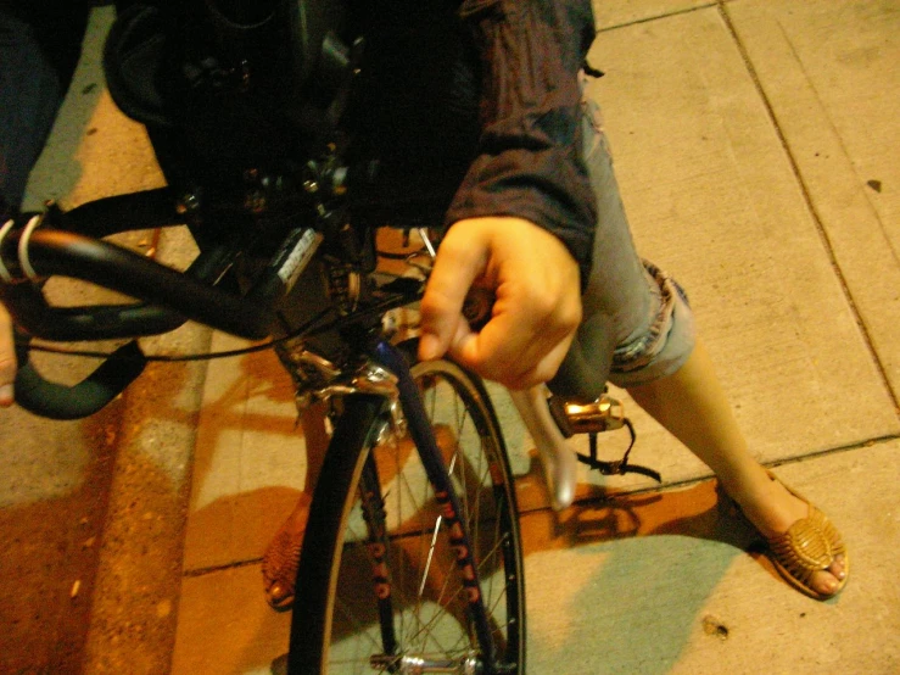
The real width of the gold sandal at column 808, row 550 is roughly 8 centimetres.
